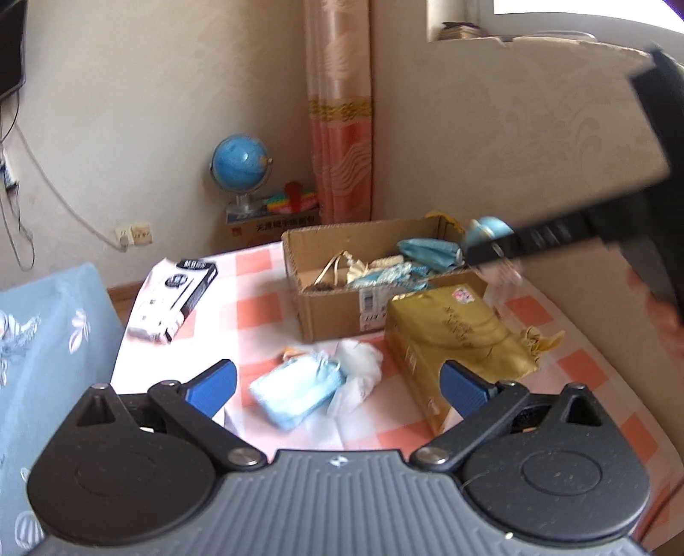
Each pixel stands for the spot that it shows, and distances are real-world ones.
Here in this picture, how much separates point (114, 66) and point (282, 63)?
662 millimetres

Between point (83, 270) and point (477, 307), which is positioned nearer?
point (477, 307)

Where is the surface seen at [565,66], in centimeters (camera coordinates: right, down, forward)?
(28.5, -27.6, 24.8)

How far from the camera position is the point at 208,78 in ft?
3.003

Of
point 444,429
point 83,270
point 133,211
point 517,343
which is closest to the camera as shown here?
point 444,429

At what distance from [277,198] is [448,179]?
75.5 cm

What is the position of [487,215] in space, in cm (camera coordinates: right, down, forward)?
(25.6, -12.4, 49.8)

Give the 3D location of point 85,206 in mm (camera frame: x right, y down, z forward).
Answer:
(-1060, -337, 991)

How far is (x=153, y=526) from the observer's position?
0.035 meters

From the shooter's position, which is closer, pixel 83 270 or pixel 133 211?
pixel 83 270

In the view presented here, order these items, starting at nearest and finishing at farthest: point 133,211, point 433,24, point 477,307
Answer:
point 477,307 → point 433,24 → point 133,211

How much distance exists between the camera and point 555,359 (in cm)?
29.7

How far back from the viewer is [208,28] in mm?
793

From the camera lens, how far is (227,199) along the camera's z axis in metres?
1.212

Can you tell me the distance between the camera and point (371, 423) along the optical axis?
26.0 centimetres

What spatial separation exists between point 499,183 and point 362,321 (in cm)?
33.0

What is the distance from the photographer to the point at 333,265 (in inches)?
17.25

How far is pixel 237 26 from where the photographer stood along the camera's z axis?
825mm

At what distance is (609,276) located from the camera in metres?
0.283

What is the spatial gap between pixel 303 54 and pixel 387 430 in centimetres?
124.6

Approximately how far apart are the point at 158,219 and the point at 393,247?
1.111 m

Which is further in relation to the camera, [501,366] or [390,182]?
[390,182]

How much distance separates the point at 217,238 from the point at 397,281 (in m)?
1.145
